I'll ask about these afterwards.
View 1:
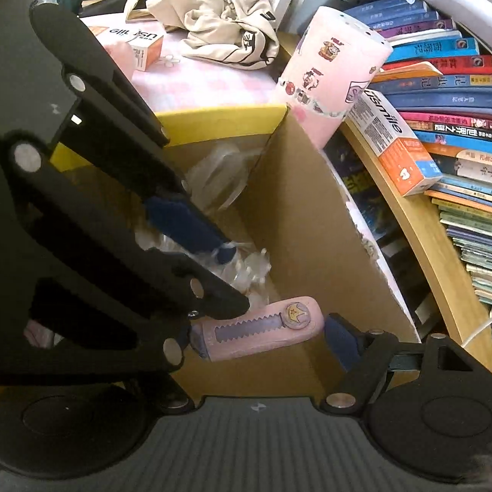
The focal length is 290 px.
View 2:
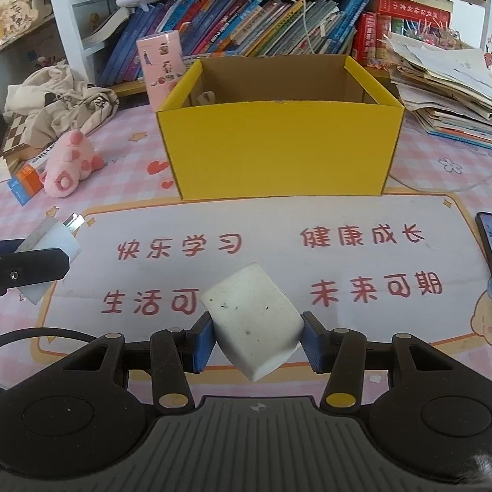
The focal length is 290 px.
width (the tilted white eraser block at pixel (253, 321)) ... 4.0 cm
